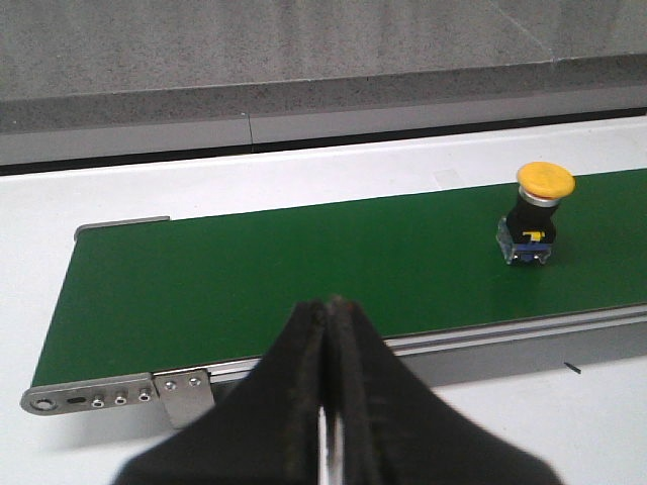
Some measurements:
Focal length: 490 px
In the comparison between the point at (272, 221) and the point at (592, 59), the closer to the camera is the point at (272, 221).
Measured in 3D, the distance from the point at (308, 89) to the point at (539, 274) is 33.5 cm.
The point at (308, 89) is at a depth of 58.2 cm.
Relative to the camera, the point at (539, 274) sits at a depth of 37.8 cm.
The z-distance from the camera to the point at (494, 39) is 65.3 cm.
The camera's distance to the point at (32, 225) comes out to 53.1 cm.
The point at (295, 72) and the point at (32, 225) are 33.4 cm apart.
